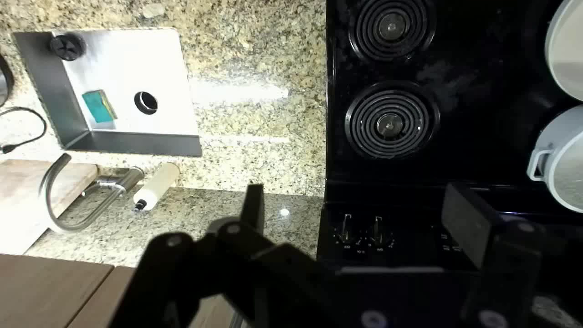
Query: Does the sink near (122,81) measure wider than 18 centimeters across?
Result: yep
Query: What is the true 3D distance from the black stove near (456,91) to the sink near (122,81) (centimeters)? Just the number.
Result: 88.0
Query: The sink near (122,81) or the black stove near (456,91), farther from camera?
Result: sink
